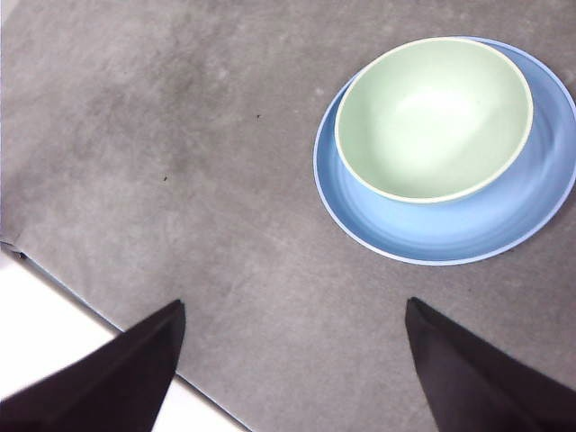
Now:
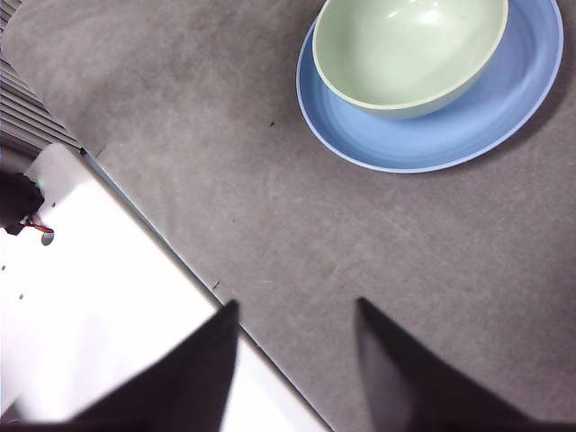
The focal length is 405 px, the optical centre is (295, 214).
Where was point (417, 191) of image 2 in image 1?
[285, 209]
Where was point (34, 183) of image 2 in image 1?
out of view
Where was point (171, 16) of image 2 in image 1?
[71, 109]
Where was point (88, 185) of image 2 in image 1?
[9, 268]
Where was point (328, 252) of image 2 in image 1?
[223, 275]
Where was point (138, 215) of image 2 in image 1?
[57, 284]
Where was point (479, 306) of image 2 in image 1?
[344, 289]
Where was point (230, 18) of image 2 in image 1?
[121, 101]
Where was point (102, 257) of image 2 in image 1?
[27, 331]
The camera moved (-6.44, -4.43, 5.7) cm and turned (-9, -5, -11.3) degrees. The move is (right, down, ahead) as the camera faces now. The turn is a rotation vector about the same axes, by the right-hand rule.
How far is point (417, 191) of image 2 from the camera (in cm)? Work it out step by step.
Match in image 1: (285, 209)
Lens distortion: small
Without the rotation = (285, 209) rotated by (9, 5, 11.3) degrees = (328, 147)
Shift in x = 328 - 417 = -89 px
Pixels from centre = 328 - 295 = 33 px
Depth = (focal length × move right - pixels from centre × move ahead) / shift = (405 × (-6.44) - 33 × 5.7) / (-89) = (-2608.2 - 188.1) / (-89) = -2796.3 / (-89) = 31.4 cm
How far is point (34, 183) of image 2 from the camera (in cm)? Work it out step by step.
Match in image 1: out of view, so can't triangulate
Estimated depth ≈ 48.0 cm
